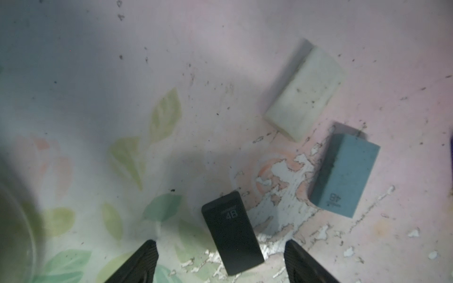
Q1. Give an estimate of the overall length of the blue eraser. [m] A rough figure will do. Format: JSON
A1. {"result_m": 0.04}

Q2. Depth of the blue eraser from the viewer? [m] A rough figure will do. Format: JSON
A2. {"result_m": 0.09}

